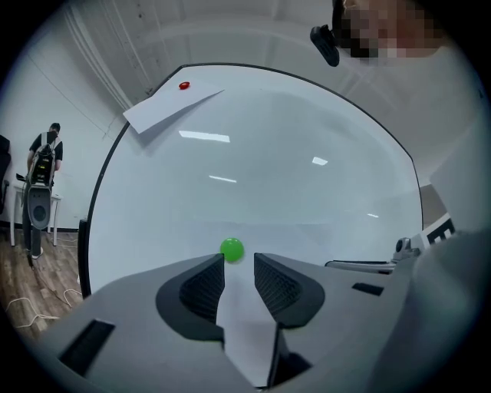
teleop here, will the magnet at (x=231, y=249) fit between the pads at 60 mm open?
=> Yes
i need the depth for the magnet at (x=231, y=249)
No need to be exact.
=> 5 in
